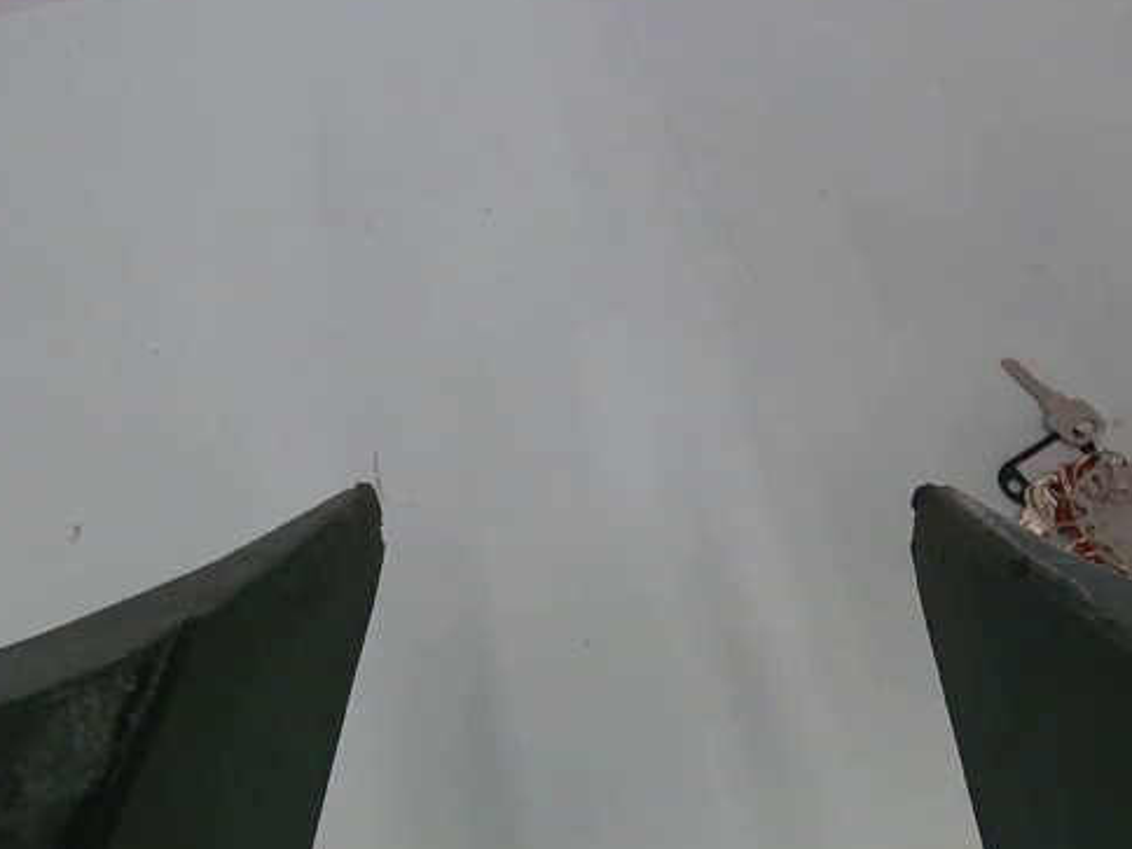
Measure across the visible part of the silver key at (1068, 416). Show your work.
Actual size: about 4.2 cm
Endpoints: (1018, 383), (1098, 436)
Apparent size = sqrt((1098 - 1018)^2 + (436 - 383)^2) = 96 px
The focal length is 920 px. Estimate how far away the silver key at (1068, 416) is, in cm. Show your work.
Depth = focal length * actual size / apparent size = 920 * 4.2 / 96 = 40.2 cm
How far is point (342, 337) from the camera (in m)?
0.452
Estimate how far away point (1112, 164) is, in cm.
48.1
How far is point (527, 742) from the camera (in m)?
0.363
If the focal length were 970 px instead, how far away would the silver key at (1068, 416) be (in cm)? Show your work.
Depth = focal length * actual size / apparent size = 970 * 4.2 / 96 = 42.4 cm
